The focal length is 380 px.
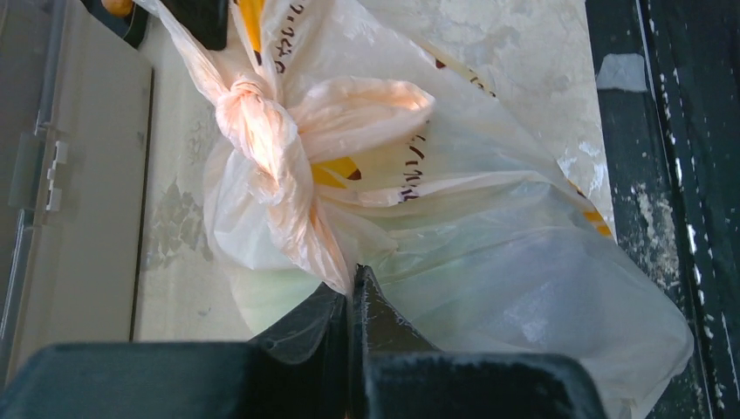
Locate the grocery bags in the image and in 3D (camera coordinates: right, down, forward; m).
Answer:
(489, 262), at (0.050, 0.022, 0.166)

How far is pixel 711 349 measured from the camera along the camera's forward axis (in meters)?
0.226

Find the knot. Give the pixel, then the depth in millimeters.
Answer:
[253,104], 140 millimeters

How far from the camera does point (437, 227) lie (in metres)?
0.171

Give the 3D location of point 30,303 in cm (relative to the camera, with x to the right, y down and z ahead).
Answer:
(-29.2, 7.7, 31.4)

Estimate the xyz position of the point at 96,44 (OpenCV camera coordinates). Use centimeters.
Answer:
(-31.0, -18.7, 41.1)

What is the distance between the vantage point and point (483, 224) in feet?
0.556

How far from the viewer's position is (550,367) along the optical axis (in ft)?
0.106

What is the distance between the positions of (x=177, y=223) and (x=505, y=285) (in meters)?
0.378

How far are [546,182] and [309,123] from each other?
11.3 centimetres

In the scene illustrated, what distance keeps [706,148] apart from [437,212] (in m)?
0.211

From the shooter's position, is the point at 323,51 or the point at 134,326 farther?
the point at 134,326

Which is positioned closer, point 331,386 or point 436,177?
point 331,386

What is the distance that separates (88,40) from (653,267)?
569 millimetres

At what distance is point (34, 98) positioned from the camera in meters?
0.355

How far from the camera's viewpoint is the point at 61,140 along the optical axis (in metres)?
0.354

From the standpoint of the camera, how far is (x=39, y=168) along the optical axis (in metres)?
0.333

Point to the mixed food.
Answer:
(272,298)

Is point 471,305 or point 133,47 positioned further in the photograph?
point 133,47

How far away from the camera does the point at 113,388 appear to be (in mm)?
30
